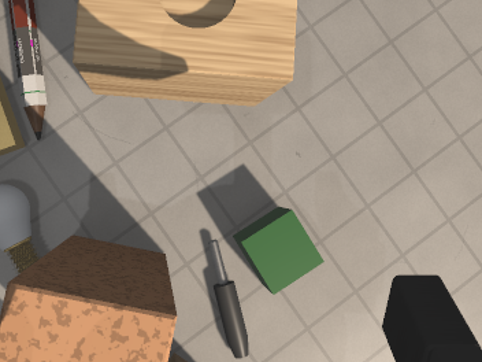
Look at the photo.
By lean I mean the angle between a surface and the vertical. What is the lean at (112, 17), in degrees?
about 90°
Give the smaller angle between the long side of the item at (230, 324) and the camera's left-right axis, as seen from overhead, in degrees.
about 76°
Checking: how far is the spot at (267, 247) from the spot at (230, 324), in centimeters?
about 3.7 centimetres
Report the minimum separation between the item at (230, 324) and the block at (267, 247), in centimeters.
about 0.7 centimetres
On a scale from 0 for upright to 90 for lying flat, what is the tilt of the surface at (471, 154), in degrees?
about 90°
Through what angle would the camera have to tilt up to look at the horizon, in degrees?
about 81°
